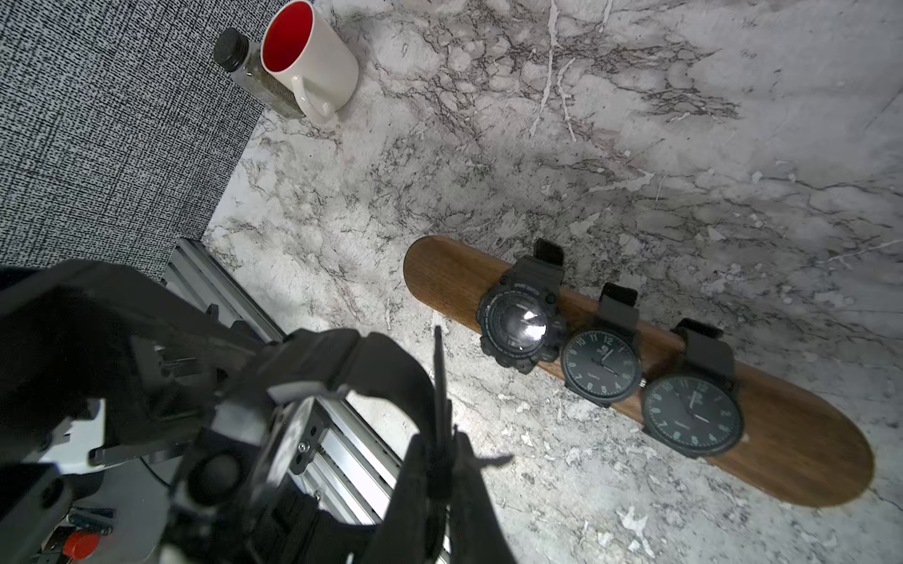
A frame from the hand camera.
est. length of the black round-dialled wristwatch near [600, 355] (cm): 6
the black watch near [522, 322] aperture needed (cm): 5
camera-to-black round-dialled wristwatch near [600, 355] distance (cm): 18
